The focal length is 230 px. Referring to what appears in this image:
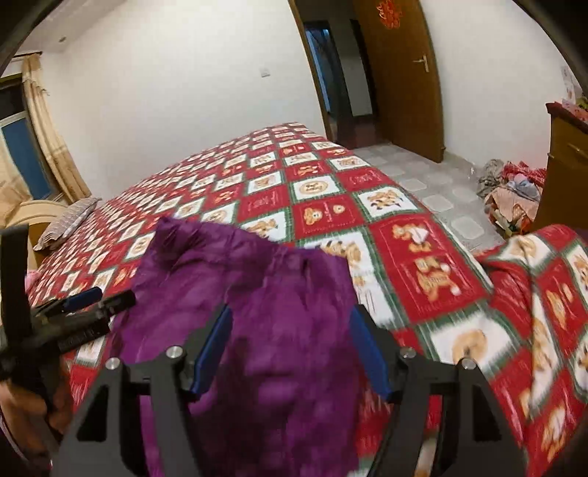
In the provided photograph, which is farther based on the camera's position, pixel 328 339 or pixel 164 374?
pixel 328 339

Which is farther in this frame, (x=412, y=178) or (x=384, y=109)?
(x=384, y=109)

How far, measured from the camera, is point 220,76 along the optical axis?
1.483 metres

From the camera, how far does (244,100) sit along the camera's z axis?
1.676 m

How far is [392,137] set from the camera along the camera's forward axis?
80.08 inches

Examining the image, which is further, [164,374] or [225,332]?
[225,332]

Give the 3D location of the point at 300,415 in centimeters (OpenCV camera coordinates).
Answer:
(0.7, 10.0, 11.2)

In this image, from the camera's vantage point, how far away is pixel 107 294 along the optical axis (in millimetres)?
304

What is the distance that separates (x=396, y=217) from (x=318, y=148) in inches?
14.38

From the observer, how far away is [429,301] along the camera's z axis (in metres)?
0.162

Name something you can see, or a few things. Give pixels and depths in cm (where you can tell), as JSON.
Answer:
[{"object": "jacket", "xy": [257, 286], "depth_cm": 20.6}, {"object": "wooden cabinet", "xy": [566, 165]}, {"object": "cover", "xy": [533, 294]}, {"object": "open door", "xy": [401, 73], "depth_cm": 137.1}, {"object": "striped pillow", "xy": [70, 220]}]

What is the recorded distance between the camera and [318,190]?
1.174 ft

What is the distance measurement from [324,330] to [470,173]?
6.025ft

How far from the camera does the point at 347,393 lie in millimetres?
120

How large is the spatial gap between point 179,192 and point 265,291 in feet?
1.744

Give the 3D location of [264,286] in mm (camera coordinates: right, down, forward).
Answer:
(-23, 31, 204)

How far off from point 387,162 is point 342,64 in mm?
2022

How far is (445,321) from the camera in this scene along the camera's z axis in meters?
0.144
